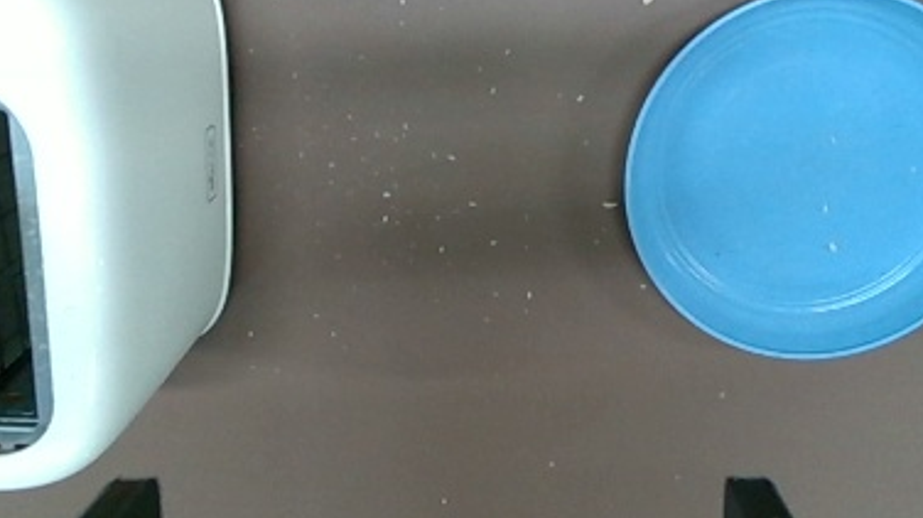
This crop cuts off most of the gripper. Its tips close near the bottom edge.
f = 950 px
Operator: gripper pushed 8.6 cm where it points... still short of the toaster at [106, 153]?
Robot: Yep.
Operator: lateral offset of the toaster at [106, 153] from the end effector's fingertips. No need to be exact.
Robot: Left by 14 cm.
